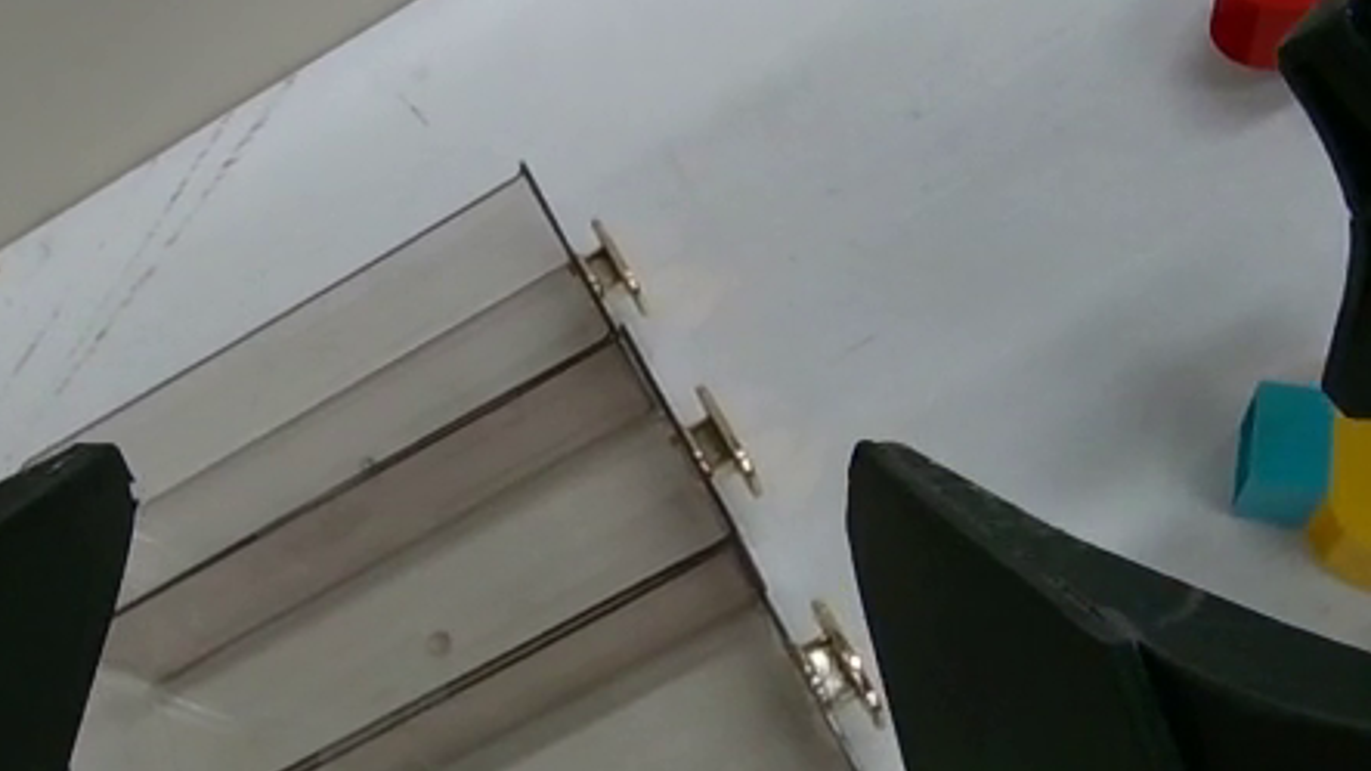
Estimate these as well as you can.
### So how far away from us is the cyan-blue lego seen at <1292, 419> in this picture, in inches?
about 13.3 in

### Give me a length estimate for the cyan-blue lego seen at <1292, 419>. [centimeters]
about 4.0 cm

